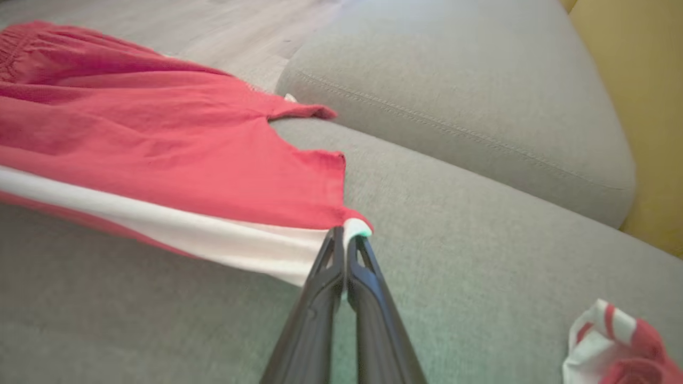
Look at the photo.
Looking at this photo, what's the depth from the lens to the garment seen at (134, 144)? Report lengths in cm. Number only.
17
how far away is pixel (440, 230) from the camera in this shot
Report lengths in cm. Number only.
19
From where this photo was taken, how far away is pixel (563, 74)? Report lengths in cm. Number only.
44
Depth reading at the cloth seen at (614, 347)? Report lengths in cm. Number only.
12
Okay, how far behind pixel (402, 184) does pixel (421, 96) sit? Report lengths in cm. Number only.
14
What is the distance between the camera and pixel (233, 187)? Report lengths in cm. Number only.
16
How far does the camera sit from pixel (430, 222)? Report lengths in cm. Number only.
19
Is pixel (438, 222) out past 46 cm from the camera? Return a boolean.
false
